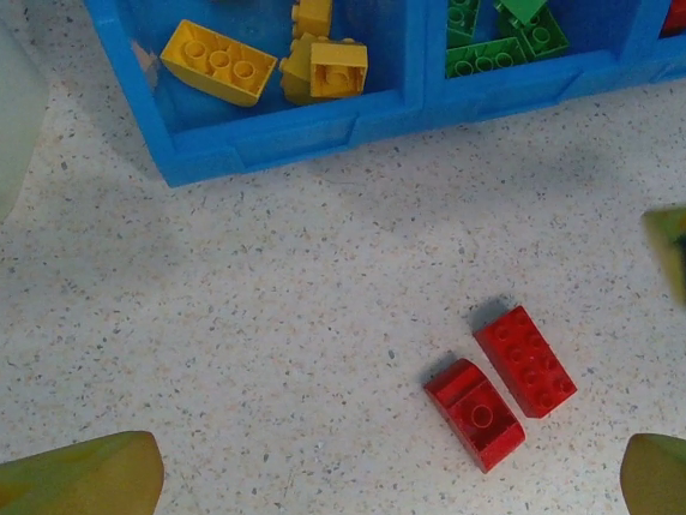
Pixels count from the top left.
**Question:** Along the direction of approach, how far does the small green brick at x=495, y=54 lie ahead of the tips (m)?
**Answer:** roughly 0.308 metres

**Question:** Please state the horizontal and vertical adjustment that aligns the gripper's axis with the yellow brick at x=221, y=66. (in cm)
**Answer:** left 11.0 centimetres, up 6.4 centimetres

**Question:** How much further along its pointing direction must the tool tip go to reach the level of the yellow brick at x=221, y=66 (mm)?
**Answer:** roughly 261 millimetres

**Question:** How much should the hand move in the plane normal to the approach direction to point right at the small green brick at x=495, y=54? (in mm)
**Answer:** right 75 millimetres, up 70 millimetres

